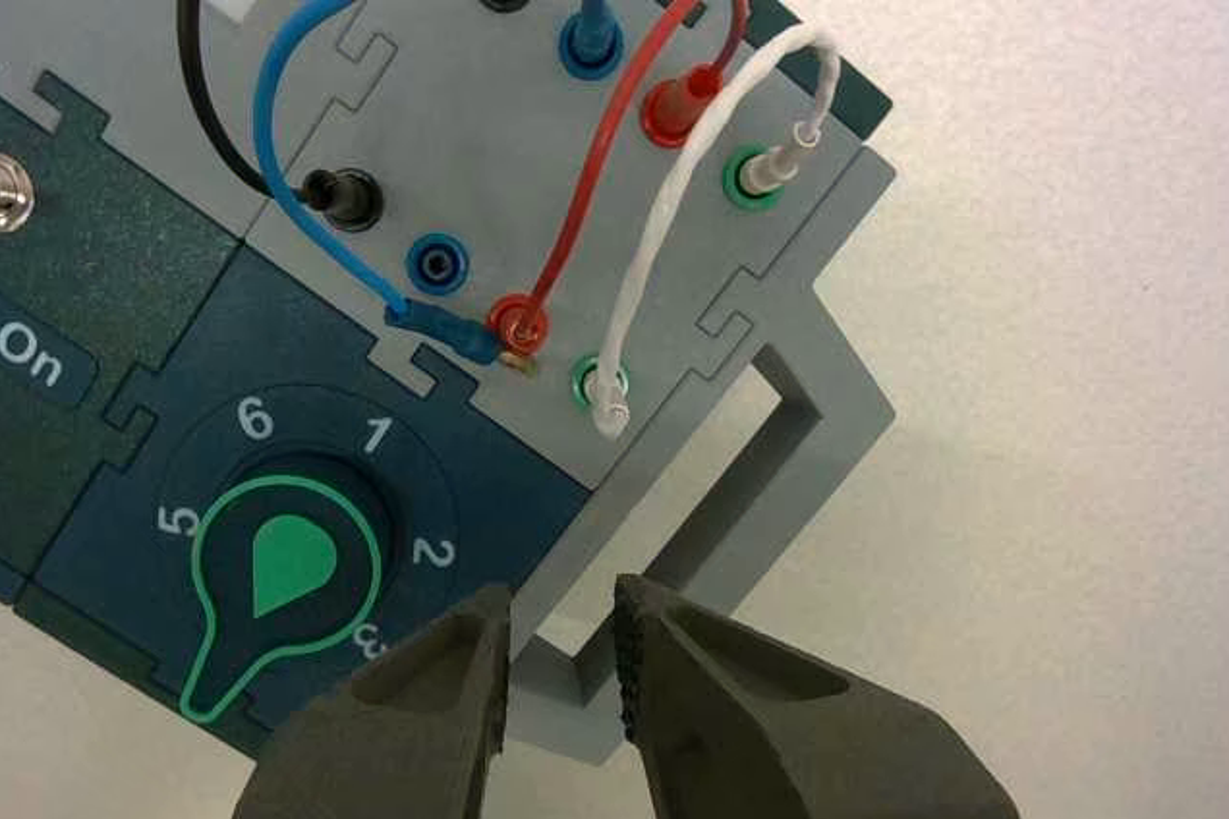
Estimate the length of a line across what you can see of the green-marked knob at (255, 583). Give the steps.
Physical size ≈ 3.9 cm
Endpoints: (209, 507), (299, 656)
Size in pixels = √((299 − 209)² + (656 − 507)²) = 174 px
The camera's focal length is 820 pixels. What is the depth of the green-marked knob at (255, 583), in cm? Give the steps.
Distance from the camera = focal length × physical size / size in pixels = 820 × 3.9 / 174 = 18.4 cm
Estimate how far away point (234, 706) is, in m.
0.21
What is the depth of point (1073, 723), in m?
0.31
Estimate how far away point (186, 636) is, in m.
0.20
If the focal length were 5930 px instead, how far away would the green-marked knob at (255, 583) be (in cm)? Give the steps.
Distance from the camera = focal length × physical size / size in pixels = 5930 × 3.9 / 174 = 132.9 cm
